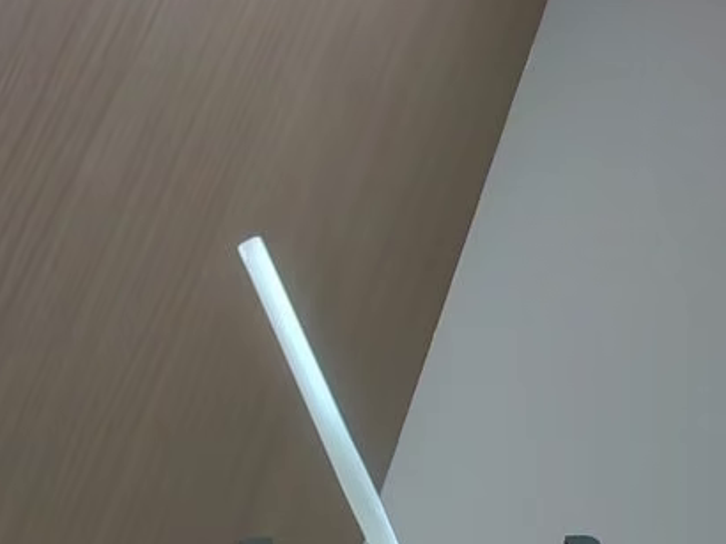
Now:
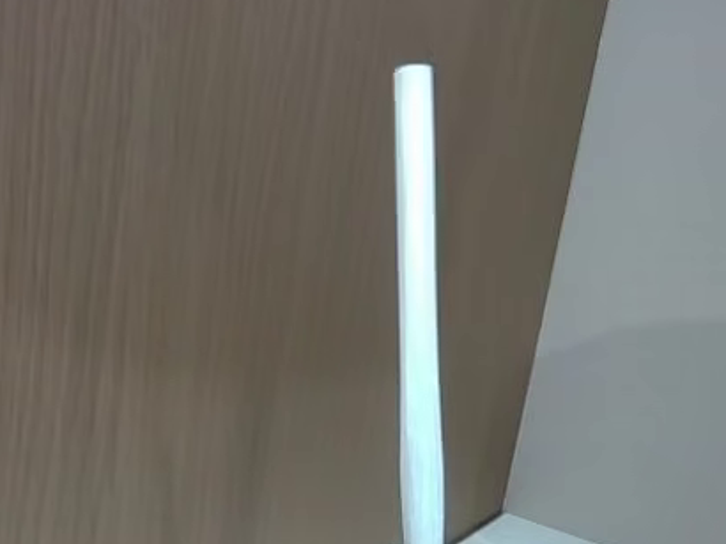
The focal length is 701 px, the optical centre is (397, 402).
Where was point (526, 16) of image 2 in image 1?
[366, 347]
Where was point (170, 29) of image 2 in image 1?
[55, 348]
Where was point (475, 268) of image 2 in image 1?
[298, 531]
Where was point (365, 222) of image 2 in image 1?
[194, 488]
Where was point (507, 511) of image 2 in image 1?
out of view
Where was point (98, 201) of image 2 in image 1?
out of view
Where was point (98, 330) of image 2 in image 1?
out of view
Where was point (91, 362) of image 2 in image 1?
out of view
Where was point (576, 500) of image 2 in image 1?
out of view
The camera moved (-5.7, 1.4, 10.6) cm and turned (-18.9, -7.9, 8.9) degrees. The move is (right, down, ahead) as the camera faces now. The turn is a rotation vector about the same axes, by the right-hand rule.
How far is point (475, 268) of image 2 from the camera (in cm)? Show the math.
Match in image 1: (298, 531)
Lens distortion: small
Without the rotation = (298, 531) rotated by (18.9, 7.9, -8.9) degrees = (399, 304)
Parallax in x = 399 - 475 = -76 px
Pixels from centre = 399 - 397 = 2 px
Depth = (focal length * move right - pixels from centre * move ahead) / parallax = (701 * (-5.7) - 2 * 10.6) / (-76) = (-3995.7 - 21.2) / (-76) = -4016.9 / (-76) = 52.9 cm
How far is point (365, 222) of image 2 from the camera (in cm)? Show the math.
Match in image 1: (194, 488)
Lens distortion: small
Without the rotation = (194, 488) rotated by (18.9, 7.9, -8.9) degrees = (292, 278)
Parallax in x = 292 - 365 = -73 px
Pixels from centre = 292 - 397 = -105 px
Depth = (focal length * move right - pixels from centre * move ahead) / parallax = (701 * (-5.7) - (-105) * 10.6) / (-73) = (-3995.7 - (-1113)) / (-73) = -2882.7 / (-73) = 39.5 cm
